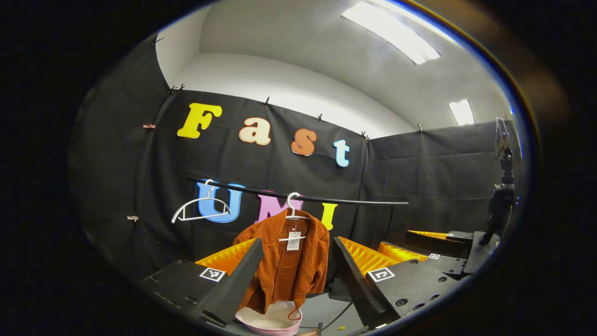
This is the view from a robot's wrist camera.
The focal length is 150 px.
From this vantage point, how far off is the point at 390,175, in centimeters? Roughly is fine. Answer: The point at 390,175 sits about 103 cm away.
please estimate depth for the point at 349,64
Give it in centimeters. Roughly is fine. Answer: Somewhere near 152 cm.
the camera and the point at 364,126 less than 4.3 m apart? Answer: yep
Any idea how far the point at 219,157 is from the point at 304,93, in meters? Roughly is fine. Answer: About 1.40 m.
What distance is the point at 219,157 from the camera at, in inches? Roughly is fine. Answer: Depth: 35 in.
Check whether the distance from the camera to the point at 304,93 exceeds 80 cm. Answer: yep
